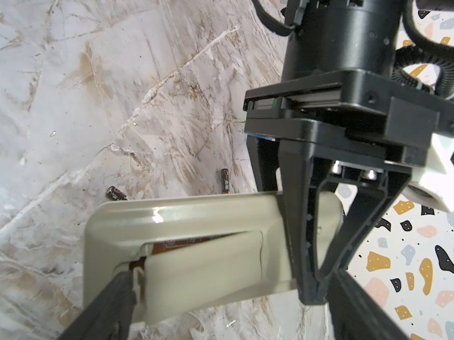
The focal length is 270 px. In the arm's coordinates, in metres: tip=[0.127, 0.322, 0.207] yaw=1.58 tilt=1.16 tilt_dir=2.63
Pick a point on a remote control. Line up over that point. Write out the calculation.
Remote control: at (187, 216)
Where the gripper would land: (181, 283)
Error right in the picture ≈ -0.003 m
Error up in the picture ≈ 0.024 m
Picture right, in the arm's axes = (cos(yaw), sin(yaw)) = (cos(1.58), sin(1.58)) = (-0.009, 1.000)
Picture up, in the arm's axes = (-sin(yaw), cos(yaw)) = (-1.000, -0.009)
Move = error right × picture right + error up × picture up = -0.003 × (-0.009, 1.000) + 0.024 × (-1.000, -0.009) = (-0.024, -0.003) m
New position = tip + move = (0.127, 0.322) + (-0.024, -0.003) = (0.103, 0.319) m
Length of the move = √((-0.024)² + (-0.003)²) = 0.024 m
Lined up before the move (within 0.02 m)? 0.024 ≥ 0.02, so no
